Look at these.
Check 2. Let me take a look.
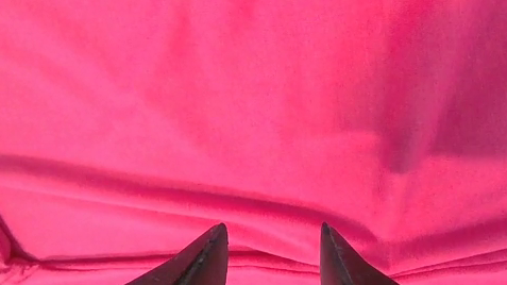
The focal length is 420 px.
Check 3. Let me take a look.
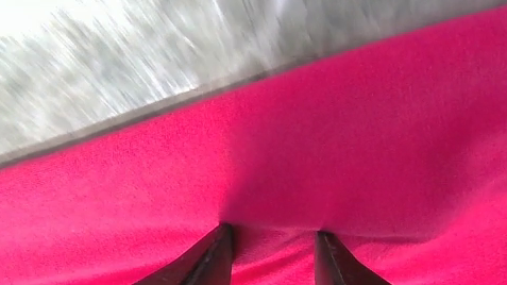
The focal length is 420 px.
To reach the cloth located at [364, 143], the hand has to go right.
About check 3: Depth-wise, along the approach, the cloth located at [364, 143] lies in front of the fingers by 0.008 m.
